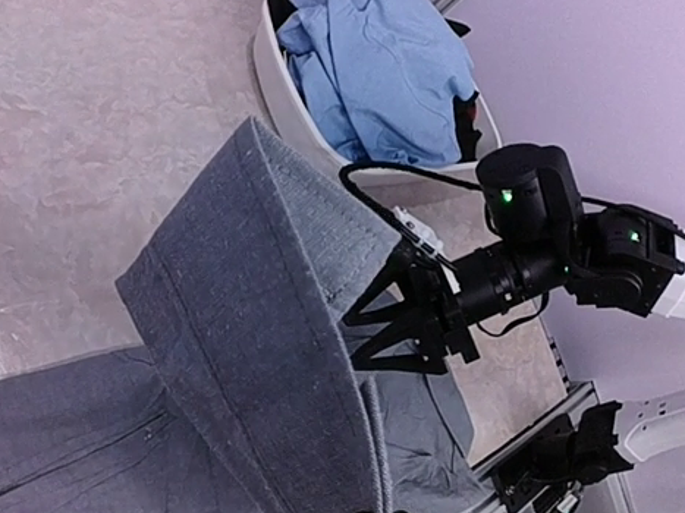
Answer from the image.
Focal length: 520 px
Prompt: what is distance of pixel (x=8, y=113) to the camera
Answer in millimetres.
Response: Roughly 413 mm.

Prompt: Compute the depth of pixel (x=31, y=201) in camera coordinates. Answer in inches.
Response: Roughly 15.9 in.

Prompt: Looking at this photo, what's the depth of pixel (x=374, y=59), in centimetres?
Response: Roughly 55.5 cm.

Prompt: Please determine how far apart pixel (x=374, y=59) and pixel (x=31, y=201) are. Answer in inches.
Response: Roughly 15.2 in.

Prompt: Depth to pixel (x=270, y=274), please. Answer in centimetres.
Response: Roughly 11.2 cm.

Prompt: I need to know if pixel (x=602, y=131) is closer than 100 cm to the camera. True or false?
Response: True.

